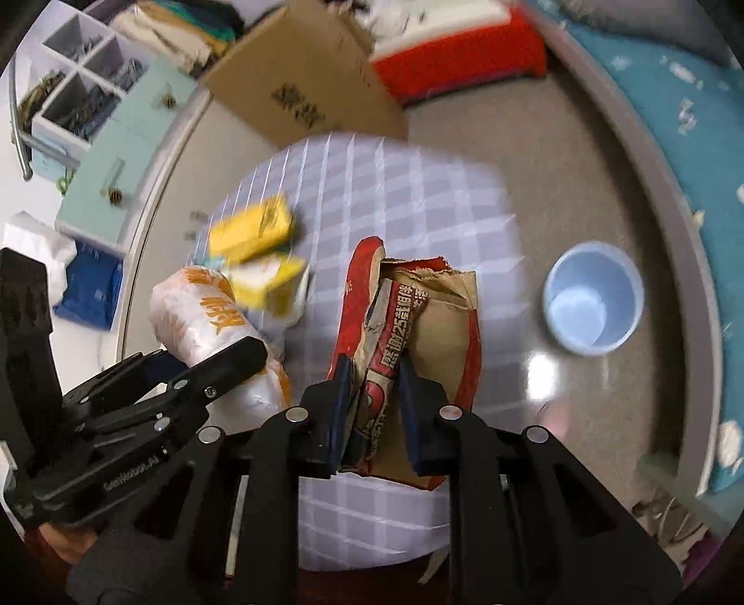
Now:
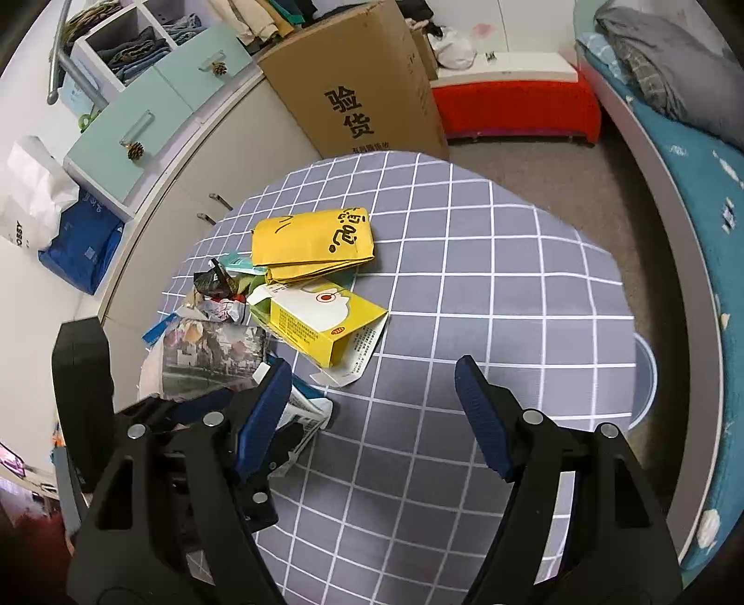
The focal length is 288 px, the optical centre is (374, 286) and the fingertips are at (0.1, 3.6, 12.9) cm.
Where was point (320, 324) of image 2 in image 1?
[260, 285]
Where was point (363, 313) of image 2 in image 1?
[290, 269]
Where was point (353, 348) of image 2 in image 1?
[292, 297]
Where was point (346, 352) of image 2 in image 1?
[289, 302]
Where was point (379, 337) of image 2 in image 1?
[307, 283]
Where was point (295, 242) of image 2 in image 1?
[236, 234]
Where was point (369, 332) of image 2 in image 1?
[300, 282]
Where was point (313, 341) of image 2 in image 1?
[259, 299]
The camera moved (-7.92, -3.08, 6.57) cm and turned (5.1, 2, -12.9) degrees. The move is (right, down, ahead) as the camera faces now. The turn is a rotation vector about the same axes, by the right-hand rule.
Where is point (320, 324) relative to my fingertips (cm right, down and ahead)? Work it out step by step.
In image 1: (260, 285)
Lens distortion: too large to triangulate
Depth by eye: about 18.2 cm
Right of the camera = (x - centre x) * depth / focal length = (320 - 374) * 18.2 / 288 = -3.4 cm
Down from the camera = (y - centre y) * depth / focal length = (324 - 286) * 18.2 / 288 = 2.4 cm
Offset = (right, down, depth) - fingertips = (-3.4, 2.4, 18.2) - (0.1, 3.6, 12.9) = (-3.5, -1.2, 5.3) cm
Between the fingers? no
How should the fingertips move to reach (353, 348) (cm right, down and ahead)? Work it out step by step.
In image 1: (292, 297)
Lens distortion: small
With the camera's turn undone = (292, 297) rotated by (-5.1, -2, 12.9) degrees = (277, 303)
Shift in x = 277 - 353 = -76 px
Pixels from centre = 277 - 374 = -97 px
Depth = (focal length * move right - pixels from centre * move ahead) / shift = (288 * (-7.92) - (-97) * 6.57) / (-76) = (-2280.96 - (-637.29)) / (-76) = -1643.67 / (-76) = 21.6 cm
Right of the camera = (x - centre x) * depth / focal length = (353 - 374) * 21.6 / 288 = -1.6 cm
Down from the camera = (y - centre y) * depth / focal length = (348 - 286) * 21.6 / 288 = 4.7 cm
Offset = (right, down, depth) - fingertips = (-1.6, 4.7, 21.6) - (0.1, 3.6, 12.9) = (-1.7, 1.1, 8.7) cm
Between the fingers? no
